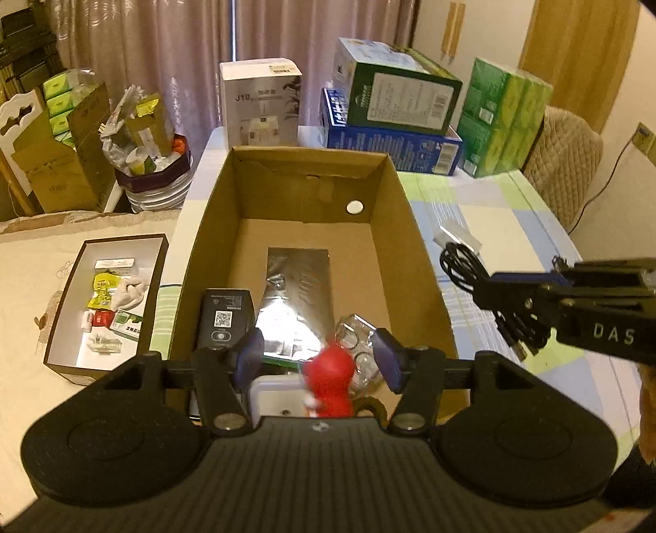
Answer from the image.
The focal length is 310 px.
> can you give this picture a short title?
gripper over an open cardboard box
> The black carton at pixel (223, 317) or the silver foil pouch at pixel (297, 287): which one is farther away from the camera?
The silver foil pouch is the farther one.
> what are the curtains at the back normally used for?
they cover a window to block light and give privacy.
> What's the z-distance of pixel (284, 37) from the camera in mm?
The depth is 1150 mm.
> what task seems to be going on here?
it looks like items are being packed into or picked out of an open cardboard box.
